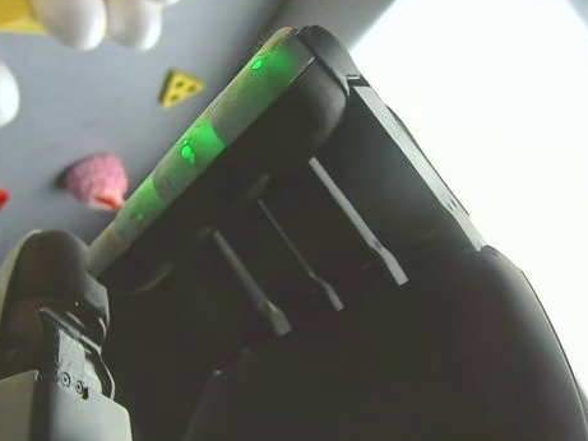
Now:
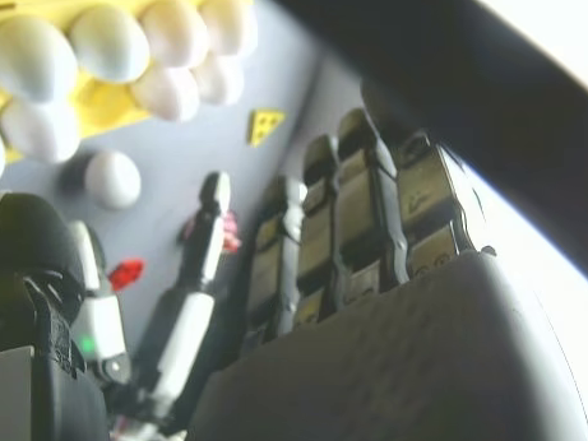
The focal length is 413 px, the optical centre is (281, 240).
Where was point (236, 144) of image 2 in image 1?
[145, 99]
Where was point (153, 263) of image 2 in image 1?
[19, 199]
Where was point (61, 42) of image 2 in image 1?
out of view
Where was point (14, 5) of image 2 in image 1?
out of view
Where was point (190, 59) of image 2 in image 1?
out of view
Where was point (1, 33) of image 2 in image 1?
out of view
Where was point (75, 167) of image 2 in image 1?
out of view
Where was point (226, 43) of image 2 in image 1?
out of view
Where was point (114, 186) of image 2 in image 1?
out of view
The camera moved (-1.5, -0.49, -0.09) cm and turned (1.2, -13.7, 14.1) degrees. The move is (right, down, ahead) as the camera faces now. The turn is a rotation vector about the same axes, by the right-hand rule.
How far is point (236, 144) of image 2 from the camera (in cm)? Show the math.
In image 1: (145, 99)
Lens distortion: small
With the camera's turn undone = (145, 99) rotated by (-1.2, 13.7, -14.1) degrees = (221, 139)
Shift in x = 221 - 236 = -15 px
Pixels from centre = 221 - 281 = -60 px
Depth = (focal length * move right - pixels from centre * move ahead) / shift = (413 * (-1.5) - (-60) * (-0.09)) / (-15) = (-619.5 - 5.4) / (-15) = -624.9 / (-15) = 41.7 cm
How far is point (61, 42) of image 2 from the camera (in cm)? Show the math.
In image 1: out of view, so can't triangulate
Depth ≈ 17.5 cm
